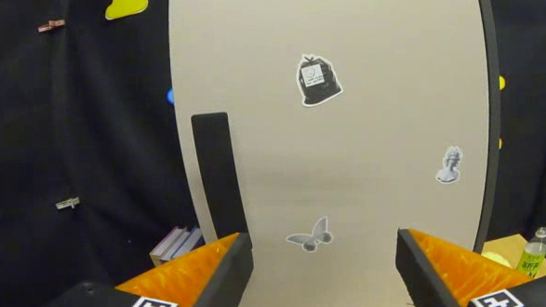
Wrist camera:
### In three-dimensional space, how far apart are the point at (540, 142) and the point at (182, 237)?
~126.2 centimetres

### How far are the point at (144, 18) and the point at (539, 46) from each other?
Somewhere around 139.7 centimetres.

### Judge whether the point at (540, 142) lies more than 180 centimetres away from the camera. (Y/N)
N

